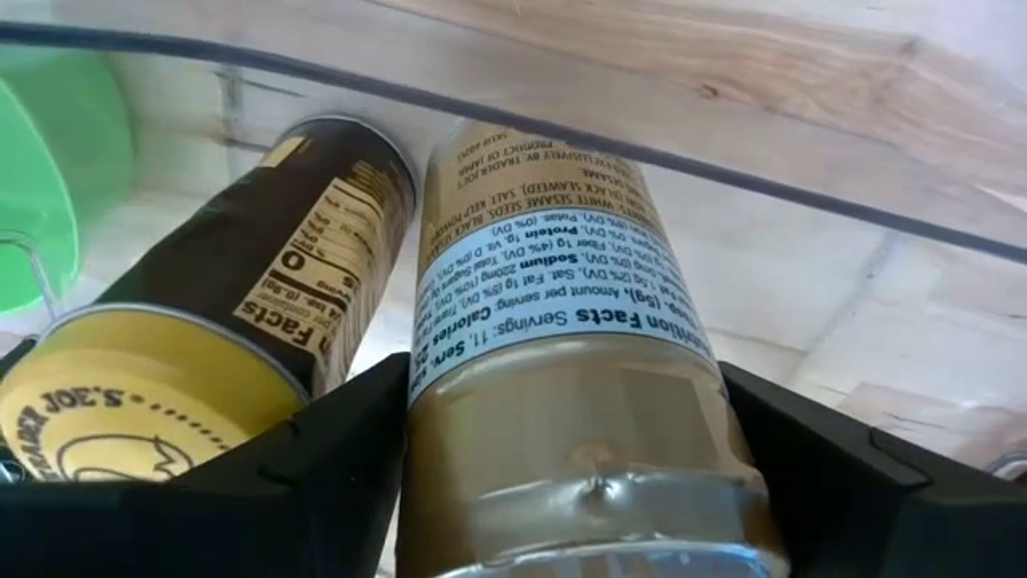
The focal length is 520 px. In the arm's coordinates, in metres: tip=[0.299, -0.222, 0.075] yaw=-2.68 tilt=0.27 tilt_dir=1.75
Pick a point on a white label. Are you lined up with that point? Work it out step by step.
White label: at (554, 321)
Spot straight below the gripper: (565, 202)
Gap right in the image ≈ -0.003 m
Gap up in the image ≈ 0.027 m, after correcting for the viewing angle (in raw pixels, the point is below the landing spot)
Image right, in the arm's axes = (cos(yaw), sin(yaw)) = (cos(-2.68), sin(-2.68)) = (-0.895, -0.445)
Image up, in the arm's axes = (-sin(yaw), cos(yaw)) = (0.445, -0.895)
Move = gap right * image right + gap up * image up = -0.003 * (-0.895, -0.445) + 0.027 * (0.445, -0.895) = (0.015, -0.023) m
Target = tip + move = (0.299, -0.222) + (0.015, -0.023) = (0.314, -0.245) m
Length of the move = sqrt(0.015^2 + (-0.023)^2) = 0.027 m
Lined up (within 0.02 m)? 0.027 >= 0.02, so no
